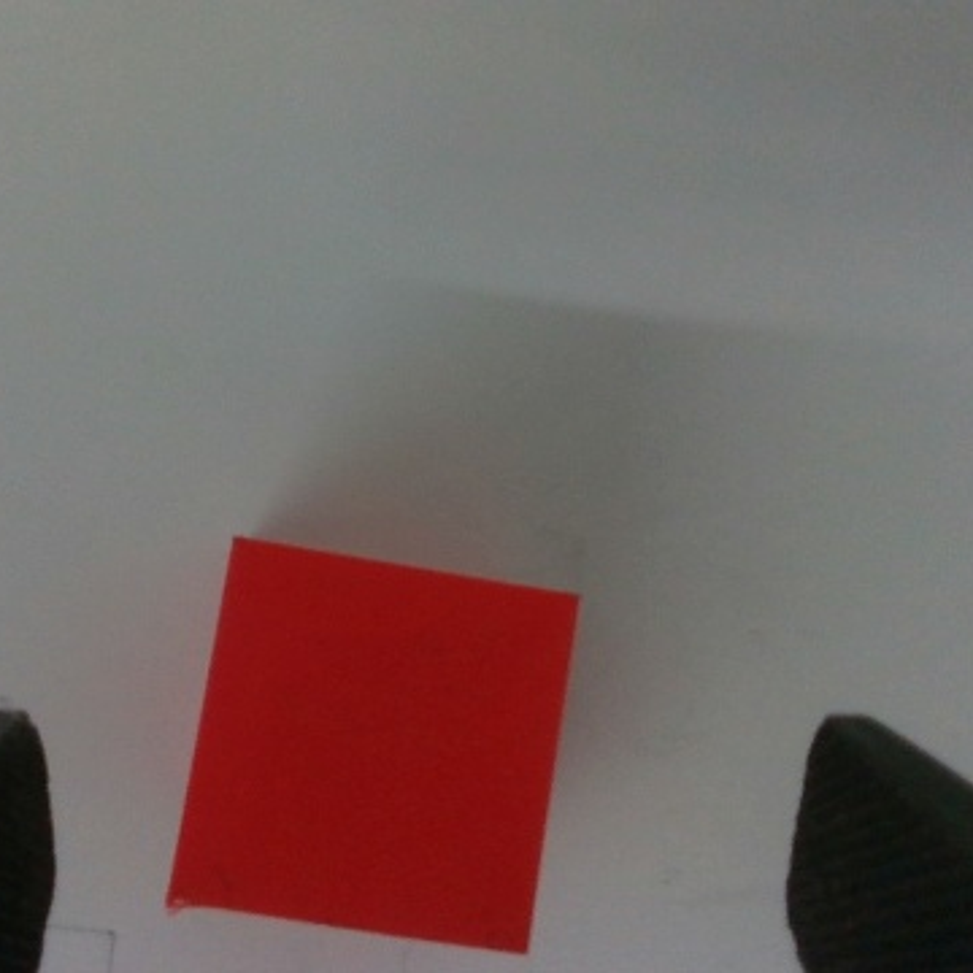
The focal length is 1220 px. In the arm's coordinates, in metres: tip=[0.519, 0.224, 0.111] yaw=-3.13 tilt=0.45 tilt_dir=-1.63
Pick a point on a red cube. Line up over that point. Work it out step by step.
Red cube: at (374, 741)
Spot straight below the gripper: (387, 748)
Offset right in the picture ≈ -0.002 m
Offset up in the picture ≈ 0.001 m
Picture right, in the arm's axes = (cos(yaw), sin(yaw)) = (cos(-3.13), sin(-3.13)) = (-1.000, -0.012)
Picture up, in the arm's axes = (-sin(yaw), cos(yaw)) = (0.012, -1.000)
Move = offset right × picture right + offset up × picture up = -0.002 × (-1.000, -0.012) + 0.001 × (0.012, -1.000) = (0.002, -0.001) m
Target = tip + move = (0.519, 0.224) + (0.002, -0.001) = (0.521, 0.223) m
Length of the move = √(0.002² + (-0.001)²) = 0.002 m
Lined up before the move (within 0.02 m)? 0.002 < 0.02, so yes
